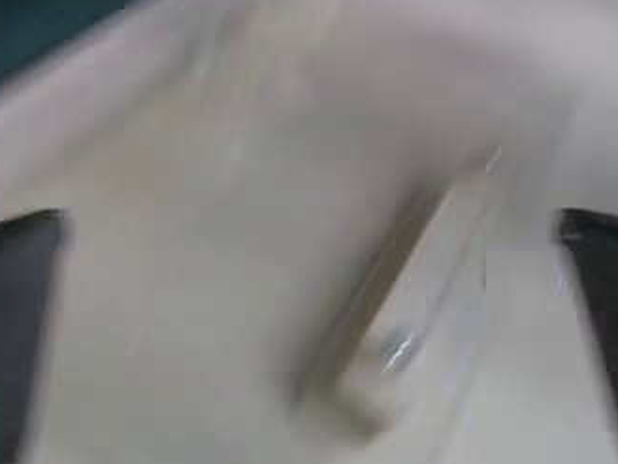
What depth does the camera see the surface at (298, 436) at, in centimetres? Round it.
22 cm.
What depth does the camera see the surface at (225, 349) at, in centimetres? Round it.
23 cm.
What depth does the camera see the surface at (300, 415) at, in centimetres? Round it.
22 cm.
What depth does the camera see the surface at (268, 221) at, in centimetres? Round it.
27 cm.
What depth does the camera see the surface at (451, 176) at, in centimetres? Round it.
32 cm.
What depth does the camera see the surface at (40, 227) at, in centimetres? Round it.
9 cm.
